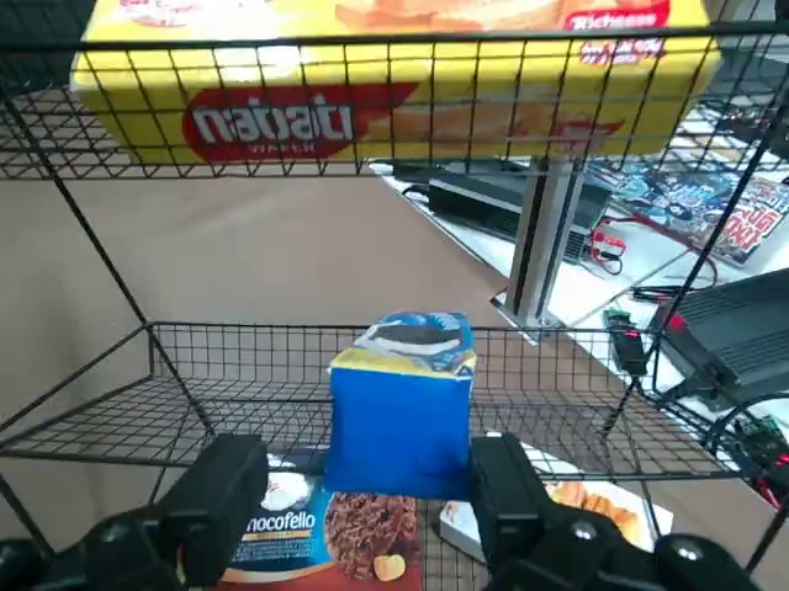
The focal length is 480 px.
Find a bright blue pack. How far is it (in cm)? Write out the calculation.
Position in the image: (401, 384)
Edge pixels: (334, 399), (469, 406)
Size in the image = √((469 − 334)² + (406 − 399)²) = 135 px
True size ≈ 5.3 cm
Distance from the camera = focal length × true size ÷ size in the image = 480 × 5.3 ÷ 135 = 18.8 cm
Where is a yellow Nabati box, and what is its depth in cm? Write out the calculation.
Position in the image: (289, 101)
Edge pixels: (72, 81), (707, 81)
Size in the image = 707 − 72 = 635 px
True size ≈ 19.1 cm
Distance from the camera = focal length × true size ÷ size in the image = 480 × 19.1 ÷ 635 = 14.4 cm
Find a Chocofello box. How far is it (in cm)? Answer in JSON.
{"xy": [311, 538], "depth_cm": 35.7}
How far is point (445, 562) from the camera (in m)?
0.394
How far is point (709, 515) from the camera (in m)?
0.420
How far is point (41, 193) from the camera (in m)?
0.826
